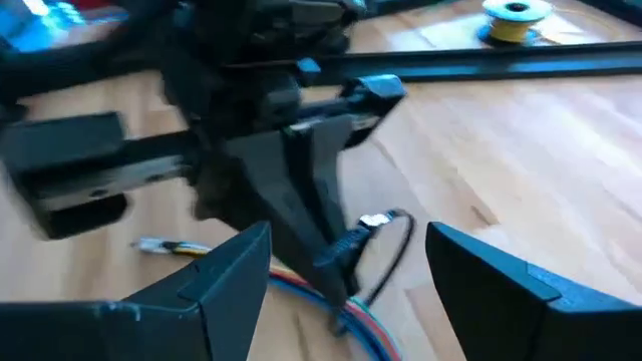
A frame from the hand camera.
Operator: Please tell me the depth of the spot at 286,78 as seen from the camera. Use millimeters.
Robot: About 139 millimeters.
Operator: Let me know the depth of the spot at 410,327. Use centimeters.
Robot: About 18.9 centimeters.
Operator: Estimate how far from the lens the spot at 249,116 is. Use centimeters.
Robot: About 13.8 centimeters.
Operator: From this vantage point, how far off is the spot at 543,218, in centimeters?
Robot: About 22.9 centimeters.
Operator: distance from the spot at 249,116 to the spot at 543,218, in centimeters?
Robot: About 21.6 centimeters.
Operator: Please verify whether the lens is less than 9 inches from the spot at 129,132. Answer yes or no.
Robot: No.
